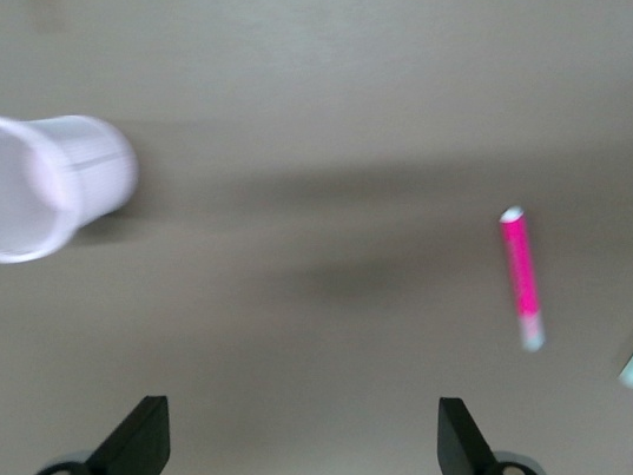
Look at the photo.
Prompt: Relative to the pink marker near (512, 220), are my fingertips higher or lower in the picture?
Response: Lower

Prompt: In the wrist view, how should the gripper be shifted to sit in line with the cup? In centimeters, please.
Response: Left: 21.4 cm, up: 8.6 cm

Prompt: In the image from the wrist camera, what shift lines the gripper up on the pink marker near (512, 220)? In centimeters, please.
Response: Right: 15.8 cm, up: 5.5 cm

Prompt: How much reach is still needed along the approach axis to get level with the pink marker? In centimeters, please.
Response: About 21.9 cm

